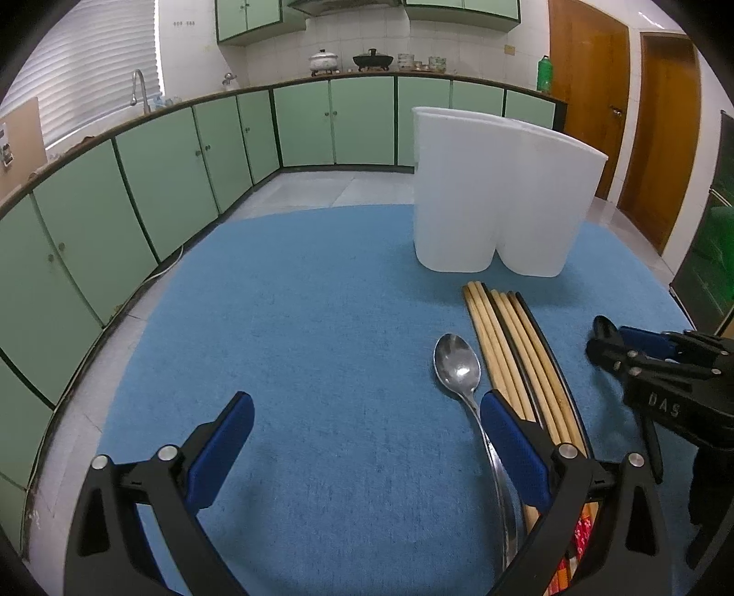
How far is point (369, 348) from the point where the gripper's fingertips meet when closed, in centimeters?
6.2

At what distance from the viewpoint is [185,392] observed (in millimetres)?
165

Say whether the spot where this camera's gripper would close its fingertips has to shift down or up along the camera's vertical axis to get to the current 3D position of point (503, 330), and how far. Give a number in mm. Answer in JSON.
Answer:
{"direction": "up", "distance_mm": 21}

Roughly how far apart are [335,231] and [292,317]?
128mm

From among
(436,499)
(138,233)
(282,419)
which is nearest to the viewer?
(436,499)

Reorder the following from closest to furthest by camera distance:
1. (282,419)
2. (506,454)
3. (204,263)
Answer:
1. (506,454)
2. (282,419)
3. (204,263)

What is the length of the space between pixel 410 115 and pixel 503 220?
1.840 metres

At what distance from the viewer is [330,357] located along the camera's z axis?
18.7cm

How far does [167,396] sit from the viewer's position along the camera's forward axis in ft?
0.530

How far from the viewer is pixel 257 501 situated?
4.71 inches

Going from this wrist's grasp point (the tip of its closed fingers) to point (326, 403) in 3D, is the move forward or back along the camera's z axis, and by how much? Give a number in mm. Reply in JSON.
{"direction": "forward", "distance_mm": 33}

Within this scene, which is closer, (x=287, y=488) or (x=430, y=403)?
(x=287, y=488)

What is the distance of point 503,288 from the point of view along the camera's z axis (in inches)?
9.05

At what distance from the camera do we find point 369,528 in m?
0.112

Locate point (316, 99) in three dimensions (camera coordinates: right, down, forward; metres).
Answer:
(-0.357, -1.514, 1.559)

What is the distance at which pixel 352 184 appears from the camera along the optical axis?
5.644 ft

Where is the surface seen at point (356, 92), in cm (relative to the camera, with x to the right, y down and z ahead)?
(-6.7, -149.5, 148.6)

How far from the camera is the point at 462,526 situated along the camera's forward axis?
4.28 inches

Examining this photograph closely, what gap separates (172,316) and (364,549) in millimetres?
242

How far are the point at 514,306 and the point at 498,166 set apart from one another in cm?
11.3

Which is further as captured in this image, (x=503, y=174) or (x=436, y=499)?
(x=503, y=174)

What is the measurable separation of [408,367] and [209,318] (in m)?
0.169

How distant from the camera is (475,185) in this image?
18.4cm

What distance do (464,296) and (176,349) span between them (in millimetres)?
242

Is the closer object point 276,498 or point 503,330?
point 276,498

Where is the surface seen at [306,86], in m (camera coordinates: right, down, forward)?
(-0.425, -1.606, 1.492)

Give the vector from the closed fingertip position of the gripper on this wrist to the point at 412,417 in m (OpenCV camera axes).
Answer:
(0.027, 0.027, 0.025)
